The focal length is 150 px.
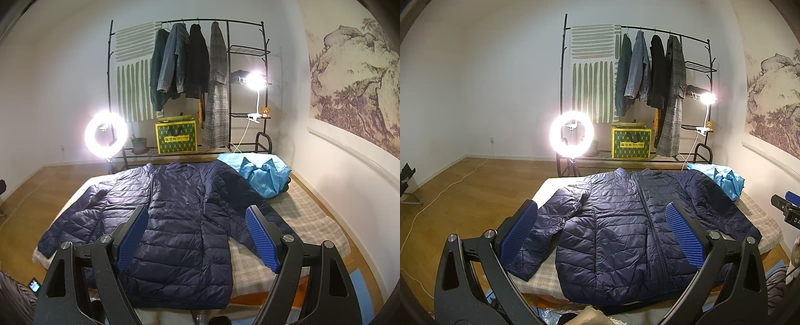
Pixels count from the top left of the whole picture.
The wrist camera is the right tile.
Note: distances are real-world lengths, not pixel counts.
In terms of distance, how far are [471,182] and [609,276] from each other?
1.791 m

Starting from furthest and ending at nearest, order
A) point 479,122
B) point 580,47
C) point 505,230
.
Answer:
point 479,122, point 580,47, point 505,230

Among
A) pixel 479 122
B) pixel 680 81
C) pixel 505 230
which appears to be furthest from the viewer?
pixel 479 122

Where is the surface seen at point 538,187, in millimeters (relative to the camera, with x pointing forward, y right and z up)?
(1320, -573, -269)

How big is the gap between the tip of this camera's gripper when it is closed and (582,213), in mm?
464

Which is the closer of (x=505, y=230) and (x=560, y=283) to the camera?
(x=505, y=230)

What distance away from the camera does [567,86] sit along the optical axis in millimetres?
1226

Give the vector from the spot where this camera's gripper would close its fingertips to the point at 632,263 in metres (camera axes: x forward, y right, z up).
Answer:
(0.190, 0.080, -0.229)

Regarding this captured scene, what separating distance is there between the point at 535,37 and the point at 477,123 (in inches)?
59.67

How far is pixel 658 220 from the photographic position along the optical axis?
0.473m

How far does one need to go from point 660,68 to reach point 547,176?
141.2 centimetres

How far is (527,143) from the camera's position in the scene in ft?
5.937

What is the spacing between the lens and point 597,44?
3.474 feet

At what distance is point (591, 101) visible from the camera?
124.0cm

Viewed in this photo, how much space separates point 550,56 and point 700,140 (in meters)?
2.093

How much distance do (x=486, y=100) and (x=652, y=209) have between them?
7.797 ft

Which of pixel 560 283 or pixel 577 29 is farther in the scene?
pixel 577 29

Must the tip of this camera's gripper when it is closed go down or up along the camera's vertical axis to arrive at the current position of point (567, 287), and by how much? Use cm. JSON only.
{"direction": "down", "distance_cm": 27.0}

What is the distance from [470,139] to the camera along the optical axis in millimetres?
1875

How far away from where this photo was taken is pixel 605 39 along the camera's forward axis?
1032 mm

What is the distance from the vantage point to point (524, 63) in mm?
1469

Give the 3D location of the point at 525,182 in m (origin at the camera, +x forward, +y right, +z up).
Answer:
(1.401, -0.744, -0.232)

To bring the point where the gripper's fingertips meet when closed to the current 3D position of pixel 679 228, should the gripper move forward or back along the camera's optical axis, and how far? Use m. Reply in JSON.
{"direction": "back", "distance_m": 0.038}

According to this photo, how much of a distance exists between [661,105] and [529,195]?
1.267m

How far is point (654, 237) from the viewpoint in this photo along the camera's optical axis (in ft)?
1.297

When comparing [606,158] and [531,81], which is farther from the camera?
[531,81]

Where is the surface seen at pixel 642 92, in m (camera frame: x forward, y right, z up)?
(1.029, 0.304, 0.478)
